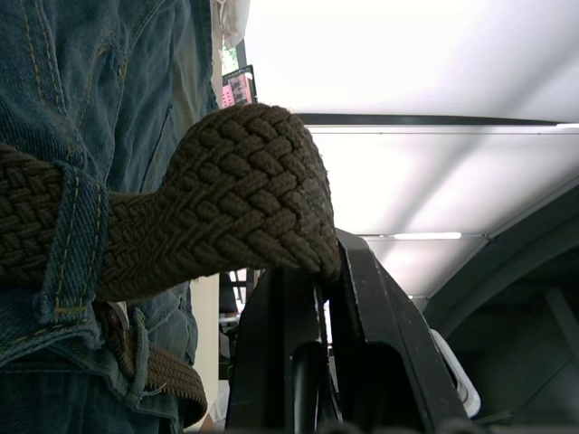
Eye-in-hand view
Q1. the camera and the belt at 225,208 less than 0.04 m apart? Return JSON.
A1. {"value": false}

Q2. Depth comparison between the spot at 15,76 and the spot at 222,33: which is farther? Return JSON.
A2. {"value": "spot at 222,33"}

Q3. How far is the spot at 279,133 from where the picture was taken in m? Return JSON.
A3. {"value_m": 0.070}

